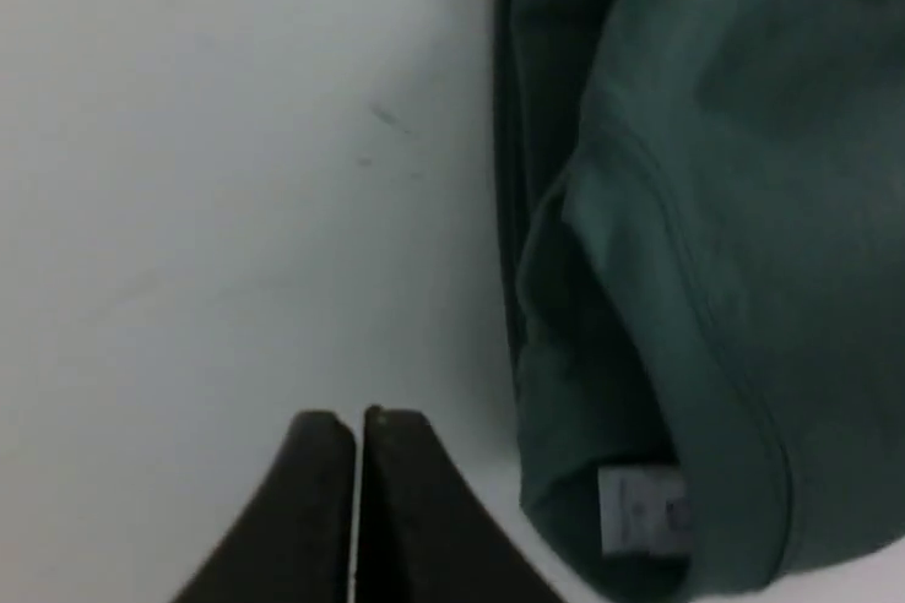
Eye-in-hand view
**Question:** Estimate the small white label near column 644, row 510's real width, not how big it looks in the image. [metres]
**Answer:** 0.020 m

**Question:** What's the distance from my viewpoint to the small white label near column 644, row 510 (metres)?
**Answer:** 0.261 m

